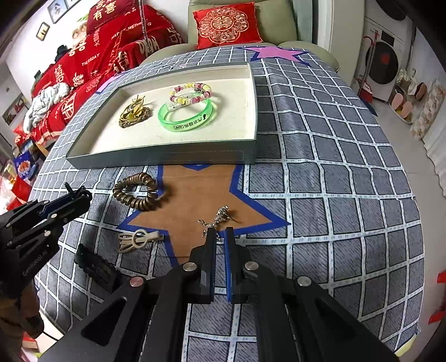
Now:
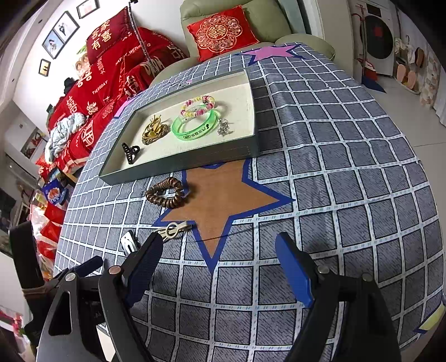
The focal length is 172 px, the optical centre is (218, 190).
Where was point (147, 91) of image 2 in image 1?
[136, 69]
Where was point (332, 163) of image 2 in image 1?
[333, 187]
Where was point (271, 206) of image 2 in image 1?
[261, 228]
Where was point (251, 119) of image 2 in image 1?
[249, 118]
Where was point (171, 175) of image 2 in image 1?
[145, 169]
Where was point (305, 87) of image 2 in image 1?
[311, 96]
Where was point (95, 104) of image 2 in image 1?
[82, 76]
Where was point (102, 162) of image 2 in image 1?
[73, 140]
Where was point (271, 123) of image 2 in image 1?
[270, 127]
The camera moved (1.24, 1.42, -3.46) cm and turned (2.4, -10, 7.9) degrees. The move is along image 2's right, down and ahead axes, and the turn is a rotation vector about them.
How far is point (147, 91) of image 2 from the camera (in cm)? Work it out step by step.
In image 1: (136, 69)
Lens distortion: too large to triangulate
Depth by eye ≈ 55.5 cm
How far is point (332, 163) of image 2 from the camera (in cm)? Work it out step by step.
In image 1: (333, 187)
Lens distortion: too large to triangulate
Depth by eye ≈ 15.7 cm
